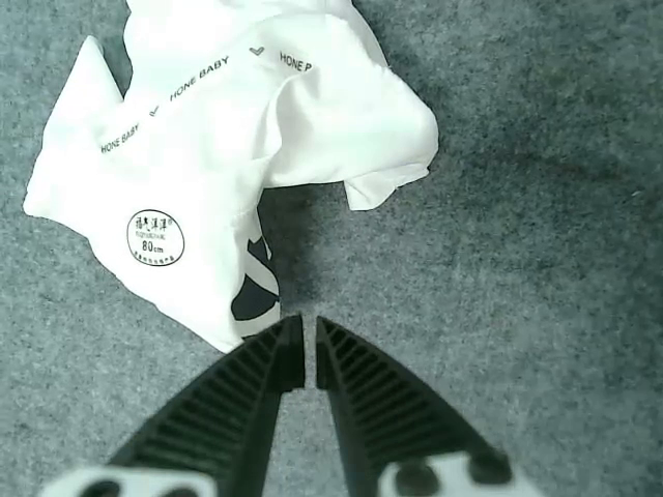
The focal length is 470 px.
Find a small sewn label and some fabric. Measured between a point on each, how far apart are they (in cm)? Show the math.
Small sewn label: pixel (155, 237), depth ~ 17.7 cm
Fabric: pixel (256, 95), depth ~ 17.2 cm
Offset across the image ~ 6.5 cm
Depth offset = 17.7 - 17.2 = 0.5 cm
Distance = sqrt(offset across the image**2 + depth offset**2) = sqrt(6.5**2 + 0.5**2) = 6.5 cm
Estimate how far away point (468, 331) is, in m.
0.233
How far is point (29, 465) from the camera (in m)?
0.281
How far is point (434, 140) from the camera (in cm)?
20.0
